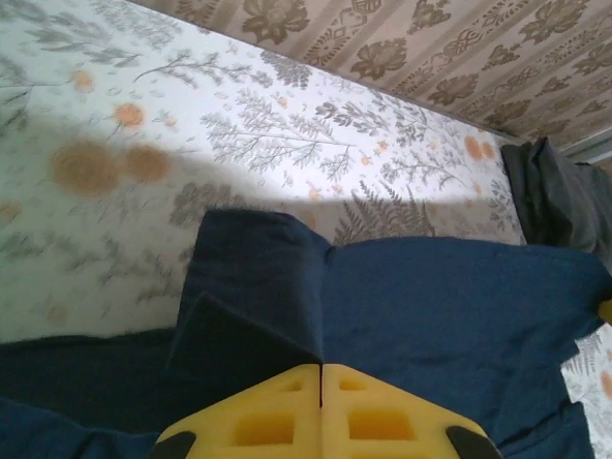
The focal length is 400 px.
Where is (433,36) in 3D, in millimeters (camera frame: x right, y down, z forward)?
(142, -214, 445)

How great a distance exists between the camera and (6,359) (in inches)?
8.34

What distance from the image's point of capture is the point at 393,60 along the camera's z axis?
474 mm

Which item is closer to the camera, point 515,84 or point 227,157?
point 227,157

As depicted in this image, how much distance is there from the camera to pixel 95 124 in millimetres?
282

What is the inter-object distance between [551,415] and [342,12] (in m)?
0.50

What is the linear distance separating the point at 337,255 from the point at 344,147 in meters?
0.13

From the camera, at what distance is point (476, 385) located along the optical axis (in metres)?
0.40

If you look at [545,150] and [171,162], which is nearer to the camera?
[171,162]

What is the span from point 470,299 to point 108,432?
13.22 inches

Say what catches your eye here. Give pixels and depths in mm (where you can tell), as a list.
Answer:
- grey shirt (568, 205): 549 mm
- navy t-shirt (257, 287)

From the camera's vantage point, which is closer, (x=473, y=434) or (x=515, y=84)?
(x=473, y=434)

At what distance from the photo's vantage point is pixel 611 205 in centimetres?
66.7

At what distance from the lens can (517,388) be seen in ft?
1.39

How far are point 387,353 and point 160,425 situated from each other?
0.653 ft

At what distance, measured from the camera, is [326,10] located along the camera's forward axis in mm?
391

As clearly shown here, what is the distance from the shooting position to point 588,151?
773mm

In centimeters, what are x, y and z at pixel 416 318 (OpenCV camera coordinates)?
(10.4, 8.4, 37.7)
